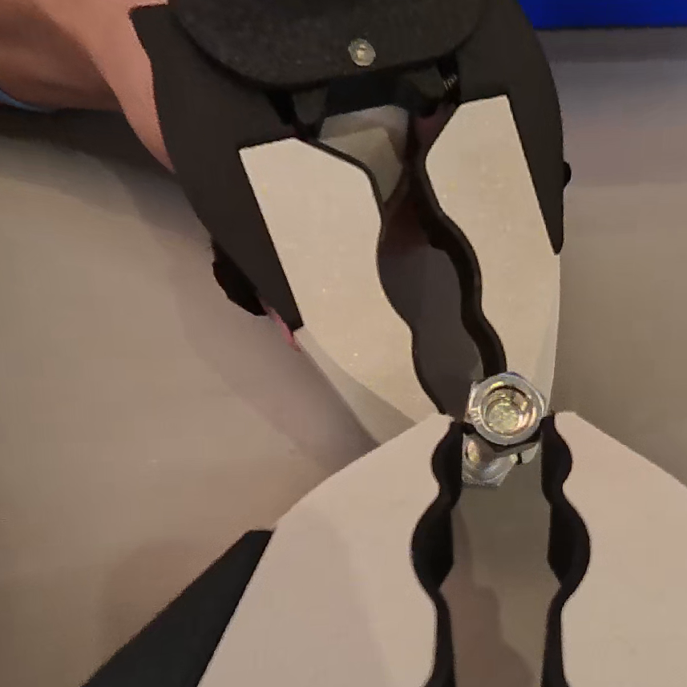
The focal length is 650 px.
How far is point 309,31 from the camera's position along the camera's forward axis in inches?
6.56

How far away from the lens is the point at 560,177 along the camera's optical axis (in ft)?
0.55

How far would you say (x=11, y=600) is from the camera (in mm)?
229

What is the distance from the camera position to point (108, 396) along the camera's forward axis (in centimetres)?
26.5

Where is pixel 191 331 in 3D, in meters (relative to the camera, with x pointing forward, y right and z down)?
(0.274, -0.053, 0.000)

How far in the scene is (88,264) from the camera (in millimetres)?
300

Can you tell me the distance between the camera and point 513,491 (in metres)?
0.21

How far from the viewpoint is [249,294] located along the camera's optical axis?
0.20 metres

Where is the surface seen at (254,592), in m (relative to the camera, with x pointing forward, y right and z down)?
(0.084, -0.011, 0.033)

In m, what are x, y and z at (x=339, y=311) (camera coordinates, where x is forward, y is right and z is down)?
(0.162, 0.001, -0.006)

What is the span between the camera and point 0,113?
35.6cm

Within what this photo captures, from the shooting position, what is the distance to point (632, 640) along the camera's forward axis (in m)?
0.07
